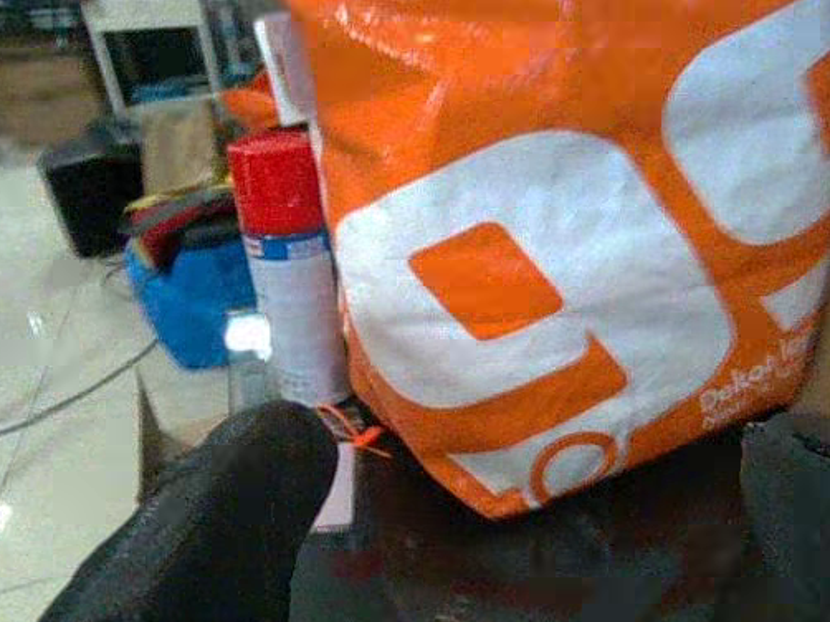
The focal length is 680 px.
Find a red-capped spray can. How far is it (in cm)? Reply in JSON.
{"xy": [271, 164], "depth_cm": 38.8}
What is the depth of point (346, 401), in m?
0.48
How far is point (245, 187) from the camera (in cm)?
39.7
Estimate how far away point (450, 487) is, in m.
0.38
